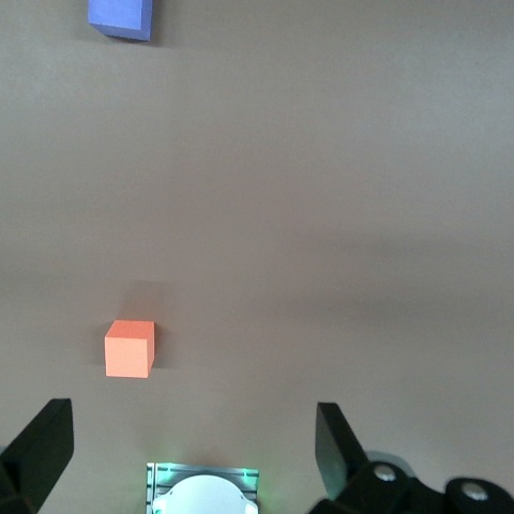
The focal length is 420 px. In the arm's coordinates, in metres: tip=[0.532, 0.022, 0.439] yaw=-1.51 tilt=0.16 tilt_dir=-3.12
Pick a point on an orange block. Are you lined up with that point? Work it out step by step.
Orange block: pixel (129, 342)
Spot straight below the gripper: (216, 216)
Gap right in the image ~ -0.126 m
Gap up in the image ~ -0.170 m
Image right, in the arm's axes = (cos(yaw), sin(yaw)) = (cos(-1.51), sin(-1.51)) = (0.061, -0.998)
Image up, in the arm's axes = (-sin(yaw), cos(yaw)) = (0.998, 0.061)
Move = gap right * image right + gap up * image up = -0.126 * (0.061, -0.998) + (-0.170) * (0.998, 0.061) = (-0.177, 0.115) m
Target = tip + move = (0.532, 0.022) + (-0.177, 0.115) = (0.355, 0.137) m
Length of the move = sqrt((-0.177)**2 + 0.115**2) = 0.211 m
Lined up (within 0.02 m)? 0.211 >= 0.02, so no
